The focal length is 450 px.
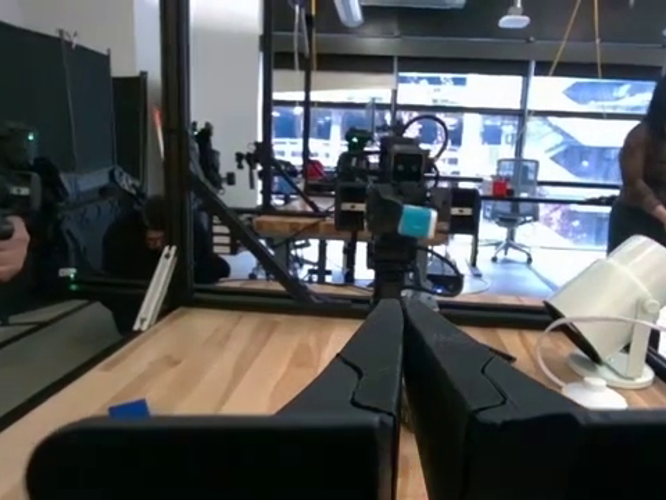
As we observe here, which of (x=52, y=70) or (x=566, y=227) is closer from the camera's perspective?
(x=52, y=70)

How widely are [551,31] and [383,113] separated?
5.427 ft

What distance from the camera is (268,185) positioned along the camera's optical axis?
2383mm

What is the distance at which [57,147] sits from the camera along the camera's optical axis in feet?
10.042

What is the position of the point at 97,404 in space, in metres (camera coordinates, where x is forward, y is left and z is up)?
(0.498, 0.249, -0.165)

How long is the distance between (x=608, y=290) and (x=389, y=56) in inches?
163.43

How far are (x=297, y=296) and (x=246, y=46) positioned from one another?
3.260m

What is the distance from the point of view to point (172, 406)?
1.638ft

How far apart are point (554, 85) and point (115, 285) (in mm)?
4229

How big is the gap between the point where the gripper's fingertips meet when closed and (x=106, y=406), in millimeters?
488

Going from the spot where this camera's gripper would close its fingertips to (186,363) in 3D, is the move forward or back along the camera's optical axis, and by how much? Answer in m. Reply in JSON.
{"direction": "forward", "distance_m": 0.492}

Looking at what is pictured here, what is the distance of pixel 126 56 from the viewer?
138.91 inches

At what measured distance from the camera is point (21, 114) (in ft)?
9.242

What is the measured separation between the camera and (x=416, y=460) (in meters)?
0.412

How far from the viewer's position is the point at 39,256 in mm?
847

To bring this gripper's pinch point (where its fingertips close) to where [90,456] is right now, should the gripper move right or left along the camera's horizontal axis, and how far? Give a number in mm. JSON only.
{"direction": "left", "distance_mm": 38}

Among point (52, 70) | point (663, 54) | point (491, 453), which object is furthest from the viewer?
point (663, 54)

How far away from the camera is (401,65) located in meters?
4.215

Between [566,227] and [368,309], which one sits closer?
[368,309]

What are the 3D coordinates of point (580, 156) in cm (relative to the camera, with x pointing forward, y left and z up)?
(402.1, -230.4, 87.1)

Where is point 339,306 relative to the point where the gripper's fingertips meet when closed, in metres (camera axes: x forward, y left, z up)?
(0.668, 0.006, -0.078)

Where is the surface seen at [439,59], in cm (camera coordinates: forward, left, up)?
(413.3, -99.6, 178.1)

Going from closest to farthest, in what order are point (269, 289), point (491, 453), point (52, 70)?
point (491, 453) < point (269, 289) < point (52, 70)

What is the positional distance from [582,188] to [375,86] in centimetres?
217.2

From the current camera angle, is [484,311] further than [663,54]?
No

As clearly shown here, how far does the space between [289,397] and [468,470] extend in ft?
1.584

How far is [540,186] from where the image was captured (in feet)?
13.533
